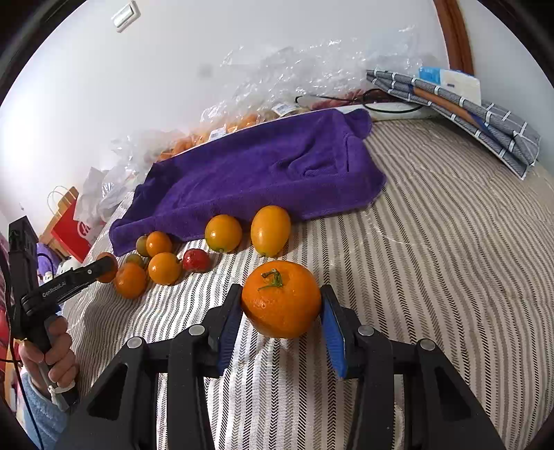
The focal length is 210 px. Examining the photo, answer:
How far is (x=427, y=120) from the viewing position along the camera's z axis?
0.26 metres

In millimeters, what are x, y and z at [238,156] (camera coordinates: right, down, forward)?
(-70, -130, 331)

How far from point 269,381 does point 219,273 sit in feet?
0.33

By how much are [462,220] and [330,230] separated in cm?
11.8

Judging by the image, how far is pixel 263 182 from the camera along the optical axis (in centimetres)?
24.3

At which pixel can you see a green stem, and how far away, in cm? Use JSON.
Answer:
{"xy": [277, 280], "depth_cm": 10.1}

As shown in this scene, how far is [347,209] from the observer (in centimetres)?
17.0

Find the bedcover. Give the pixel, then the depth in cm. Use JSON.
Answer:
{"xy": [450, 260], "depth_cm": 11.6}

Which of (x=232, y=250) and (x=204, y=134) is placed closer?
(x=232, y=250)

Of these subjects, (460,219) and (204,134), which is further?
(204,134)

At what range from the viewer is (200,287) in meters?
0.17

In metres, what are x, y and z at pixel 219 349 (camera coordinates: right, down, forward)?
(-0.023, 0.042, 0.067)

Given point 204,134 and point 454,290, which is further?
point 204,134

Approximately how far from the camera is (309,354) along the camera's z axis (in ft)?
0.36

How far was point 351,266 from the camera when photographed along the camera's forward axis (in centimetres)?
14.3

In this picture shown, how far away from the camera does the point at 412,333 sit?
96 millimetres

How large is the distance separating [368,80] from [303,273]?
377 millimetres

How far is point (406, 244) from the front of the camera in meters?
0.14

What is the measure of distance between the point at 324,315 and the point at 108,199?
44.7cm
